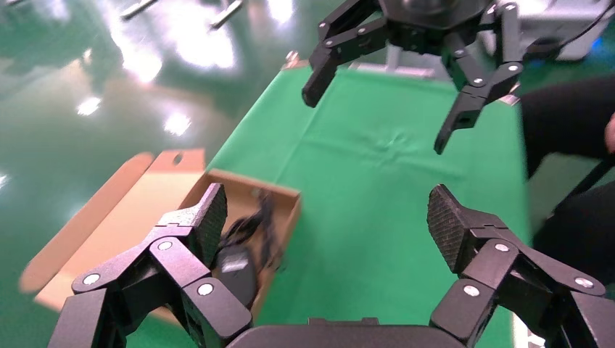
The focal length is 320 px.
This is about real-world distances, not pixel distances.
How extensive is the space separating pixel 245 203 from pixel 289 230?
0.357 ft

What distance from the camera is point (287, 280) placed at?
479 millimetres

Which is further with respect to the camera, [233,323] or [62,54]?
[62,54]

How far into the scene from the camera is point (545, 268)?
3.88 inches

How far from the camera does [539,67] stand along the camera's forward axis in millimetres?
2125

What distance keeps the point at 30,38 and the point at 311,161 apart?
1093 millimetres

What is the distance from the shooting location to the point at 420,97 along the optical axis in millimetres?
752

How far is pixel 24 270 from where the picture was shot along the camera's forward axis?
0.51 metres

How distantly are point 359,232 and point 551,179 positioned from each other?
1.25m

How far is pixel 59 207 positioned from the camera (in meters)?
0.58

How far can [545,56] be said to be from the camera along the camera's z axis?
2129 mm

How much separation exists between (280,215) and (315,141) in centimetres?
20.0

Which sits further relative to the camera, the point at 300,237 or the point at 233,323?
the point at 300,237

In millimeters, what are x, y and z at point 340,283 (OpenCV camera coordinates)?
(48, 159, 473)

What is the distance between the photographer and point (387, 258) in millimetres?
497

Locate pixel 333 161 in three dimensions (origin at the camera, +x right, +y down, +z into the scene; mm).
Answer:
(51, -33, 634)

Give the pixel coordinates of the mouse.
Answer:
(235,272)

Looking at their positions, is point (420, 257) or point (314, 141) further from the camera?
point (314, 141)
